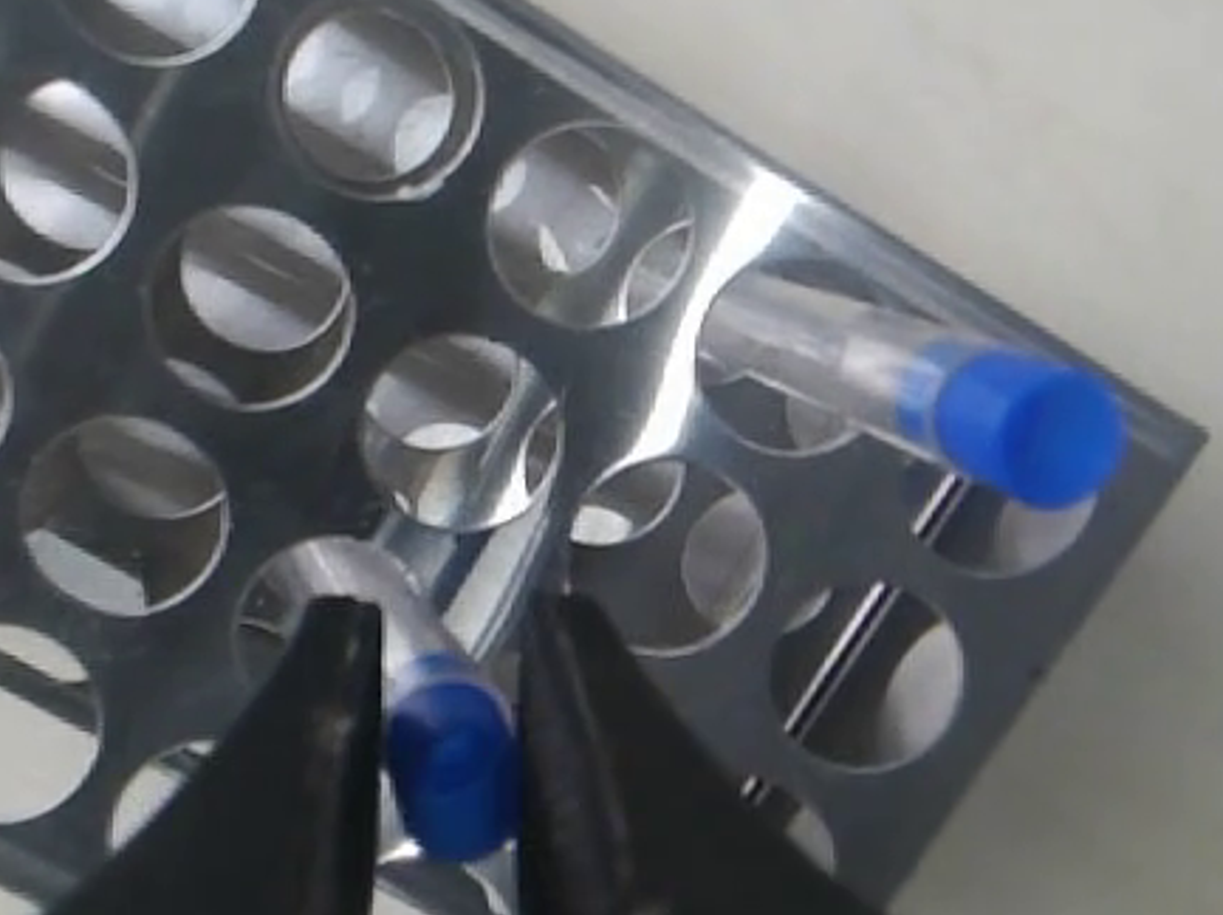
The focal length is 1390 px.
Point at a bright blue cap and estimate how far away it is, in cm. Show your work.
Position in the image: (1035, 427)
Opposite edges: (1007, 491), (1050, 363)
Apparent size = sqrt((1050 - 1007)**2 + (491 - 363)**2) = 135 px
Real size ~ 1.1 cm
Depth = focal length * real size / apparent size = 1390 * 1.1 / 135 = 11.3 cm
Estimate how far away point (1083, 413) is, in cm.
11.3
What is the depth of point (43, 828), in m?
0.150
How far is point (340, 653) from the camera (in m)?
0.103
